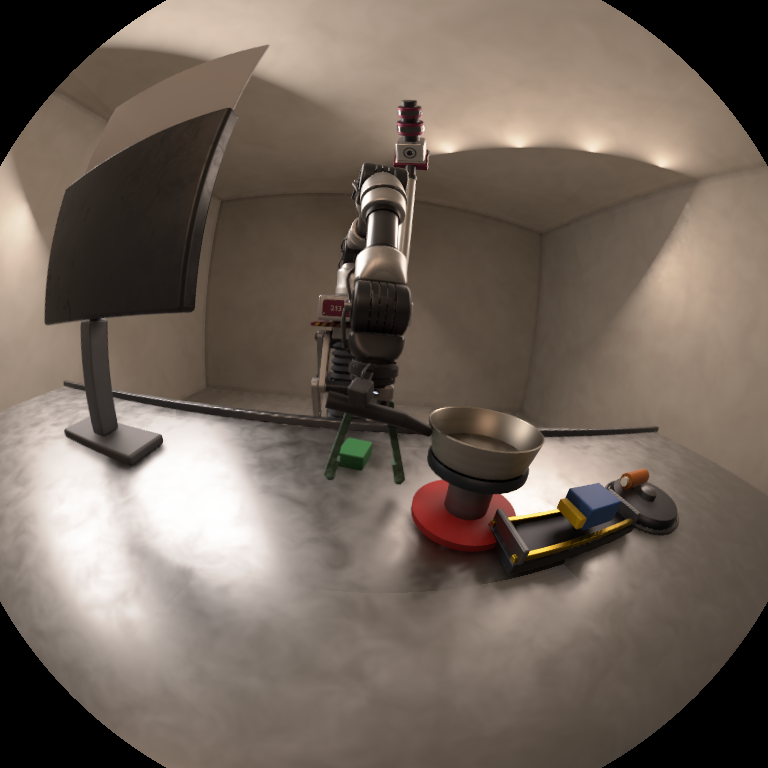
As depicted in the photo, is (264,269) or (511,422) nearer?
(511,422)

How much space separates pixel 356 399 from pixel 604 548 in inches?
17.69

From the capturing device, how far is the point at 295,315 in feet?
10.533

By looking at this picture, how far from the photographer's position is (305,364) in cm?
336.6

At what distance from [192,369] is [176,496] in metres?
3.490

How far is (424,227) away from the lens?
3036 mm

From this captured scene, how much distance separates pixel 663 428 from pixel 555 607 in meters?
2.414

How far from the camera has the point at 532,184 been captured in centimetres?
192.7

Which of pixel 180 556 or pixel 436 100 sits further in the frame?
pixel 436 100

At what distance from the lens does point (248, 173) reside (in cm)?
212.2

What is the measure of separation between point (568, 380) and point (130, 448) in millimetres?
3635

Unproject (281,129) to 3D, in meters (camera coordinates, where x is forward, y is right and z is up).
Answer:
(1.434, -0.894, 2.220)

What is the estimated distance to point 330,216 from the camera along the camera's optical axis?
9.615 ft

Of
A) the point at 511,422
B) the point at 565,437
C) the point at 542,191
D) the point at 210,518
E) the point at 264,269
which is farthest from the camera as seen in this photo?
the point at 264,269

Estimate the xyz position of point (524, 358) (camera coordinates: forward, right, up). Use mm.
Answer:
(3526, 2063, 375)

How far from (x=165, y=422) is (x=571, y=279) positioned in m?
3.863

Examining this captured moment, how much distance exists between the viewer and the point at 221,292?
305.1 centimetres

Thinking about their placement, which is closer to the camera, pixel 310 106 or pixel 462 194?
pixel 310 106

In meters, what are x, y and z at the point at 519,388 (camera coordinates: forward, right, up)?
(3.629, 2.026, -0.067)

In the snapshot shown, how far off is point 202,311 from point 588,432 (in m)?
4.135

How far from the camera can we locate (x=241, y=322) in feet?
10.413

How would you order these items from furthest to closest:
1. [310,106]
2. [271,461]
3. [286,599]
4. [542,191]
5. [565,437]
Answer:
1. [542,191]
2. [310,106]
3. [565,437]
4. [271,461]
5. [286,599]

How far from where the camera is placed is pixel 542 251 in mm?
3149
